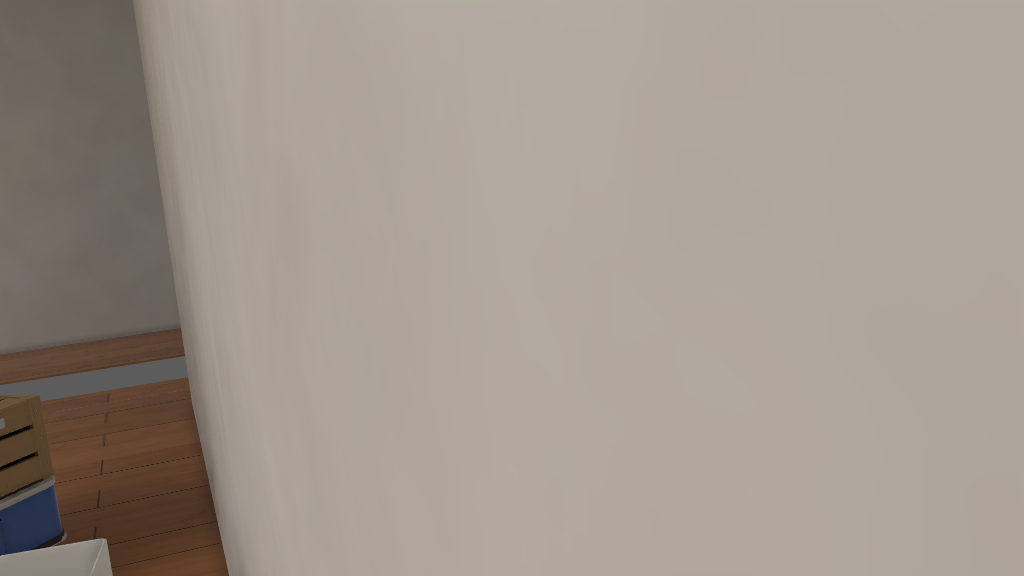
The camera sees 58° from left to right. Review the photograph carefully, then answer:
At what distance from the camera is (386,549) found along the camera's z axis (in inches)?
12.38

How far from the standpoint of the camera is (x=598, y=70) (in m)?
0.126

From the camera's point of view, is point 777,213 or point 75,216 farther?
point 75,216

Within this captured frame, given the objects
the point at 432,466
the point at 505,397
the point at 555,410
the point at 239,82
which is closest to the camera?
the point at 555,410

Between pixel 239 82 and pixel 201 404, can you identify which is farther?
pixel 201 404

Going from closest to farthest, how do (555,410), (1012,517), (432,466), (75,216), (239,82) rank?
(1012,517)
(555,410)
(432,466)
(239,82)
(75,216)

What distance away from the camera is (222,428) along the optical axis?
1.368 meters

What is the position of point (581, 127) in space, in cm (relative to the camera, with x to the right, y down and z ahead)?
(1.0, -2.3, 13.3)

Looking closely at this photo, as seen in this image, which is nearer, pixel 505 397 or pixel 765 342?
pixel 765 342

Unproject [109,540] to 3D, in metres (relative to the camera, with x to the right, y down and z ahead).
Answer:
(-1.028, 0.645, 2.360)

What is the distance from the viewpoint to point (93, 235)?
4665 millimetres

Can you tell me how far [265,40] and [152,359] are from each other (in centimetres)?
417.1

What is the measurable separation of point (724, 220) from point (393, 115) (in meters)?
0.140

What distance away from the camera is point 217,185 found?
2.601ft

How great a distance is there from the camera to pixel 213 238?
3.094 ft

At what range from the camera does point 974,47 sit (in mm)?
70

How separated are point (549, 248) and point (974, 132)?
84 millimetres

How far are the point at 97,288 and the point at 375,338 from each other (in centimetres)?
488.6

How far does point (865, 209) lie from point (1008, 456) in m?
0.024

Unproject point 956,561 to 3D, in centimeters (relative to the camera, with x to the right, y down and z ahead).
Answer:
(3.8, 2.3, 7.9)

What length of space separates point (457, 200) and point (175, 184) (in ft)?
5.689

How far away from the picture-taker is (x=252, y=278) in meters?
0.619

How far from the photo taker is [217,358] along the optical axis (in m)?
1.214
